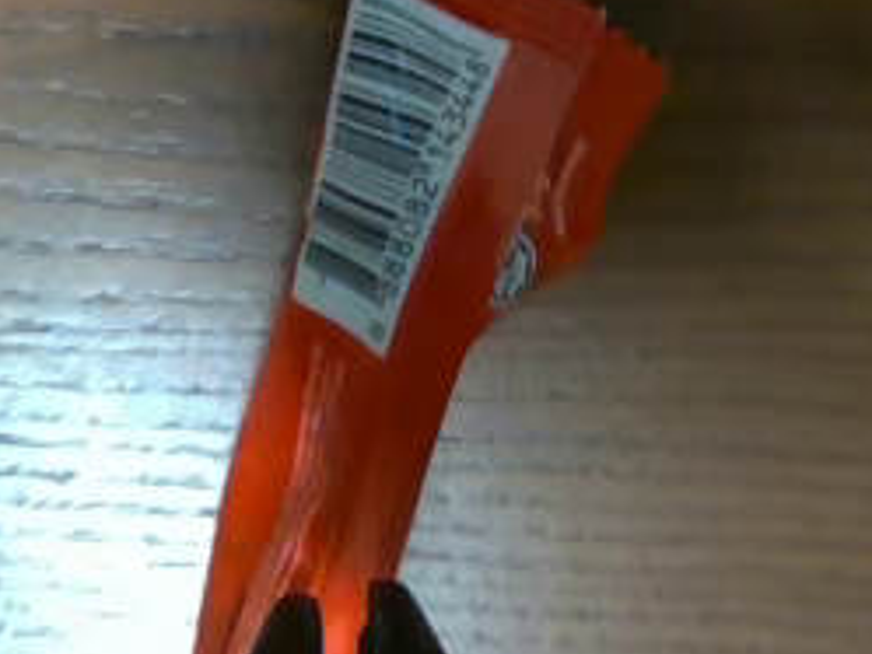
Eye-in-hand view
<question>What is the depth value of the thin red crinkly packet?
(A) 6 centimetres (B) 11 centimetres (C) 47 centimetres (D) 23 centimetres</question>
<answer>(B)</answer>
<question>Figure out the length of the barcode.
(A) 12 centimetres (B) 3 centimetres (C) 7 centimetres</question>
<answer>(B)</answer>
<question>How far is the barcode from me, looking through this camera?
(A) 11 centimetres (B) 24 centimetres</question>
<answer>(A)</answer>
